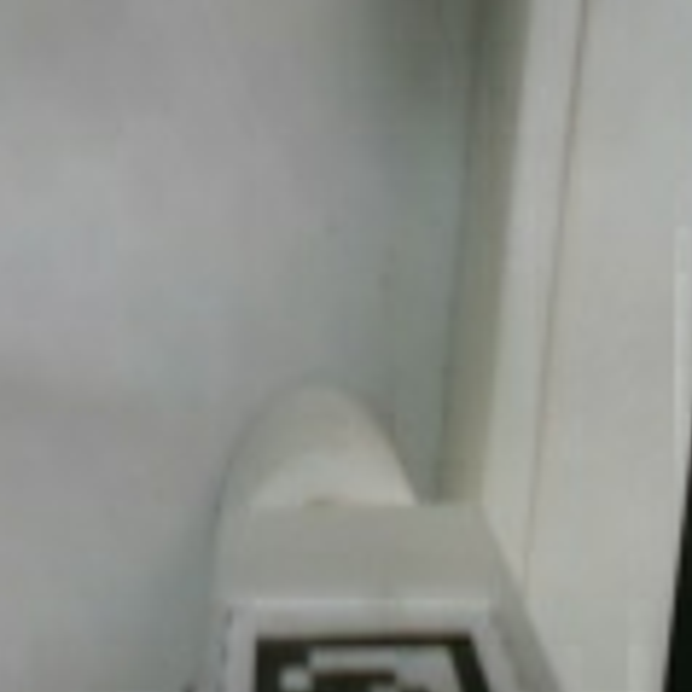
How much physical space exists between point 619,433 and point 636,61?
28 mm

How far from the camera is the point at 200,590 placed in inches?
5.93

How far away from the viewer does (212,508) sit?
5.89 inches

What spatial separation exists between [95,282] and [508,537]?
6.7cm

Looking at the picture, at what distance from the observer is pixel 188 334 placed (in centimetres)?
14.6

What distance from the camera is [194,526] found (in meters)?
0.150

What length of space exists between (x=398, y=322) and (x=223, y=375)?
29 millimetres

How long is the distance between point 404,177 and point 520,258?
0.028 meters

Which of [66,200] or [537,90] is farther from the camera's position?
[66,200]

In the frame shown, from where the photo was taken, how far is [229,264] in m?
0.146

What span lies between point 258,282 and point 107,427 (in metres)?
0.028

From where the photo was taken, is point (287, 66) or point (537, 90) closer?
point (537, 90)

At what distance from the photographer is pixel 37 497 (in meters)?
0.147

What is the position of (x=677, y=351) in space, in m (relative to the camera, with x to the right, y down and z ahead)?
(0.045, 0.000, 0.126)

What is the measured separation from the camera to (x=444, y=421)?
0.151m

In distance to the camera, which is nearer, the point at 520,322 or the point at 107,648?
the point at 520,322

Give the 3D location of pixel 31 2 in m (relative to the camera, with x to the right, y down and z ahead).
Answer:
(-0.048, -0.030, 0.139)

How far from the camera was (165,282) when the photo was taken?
5.71 inches

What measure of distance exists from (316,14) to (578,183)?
0.044 metres

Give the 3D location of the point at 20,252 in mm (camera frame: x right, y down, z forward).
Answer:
(-51, -8, 143)

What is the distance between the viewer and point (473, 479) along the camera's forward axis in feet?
0.429
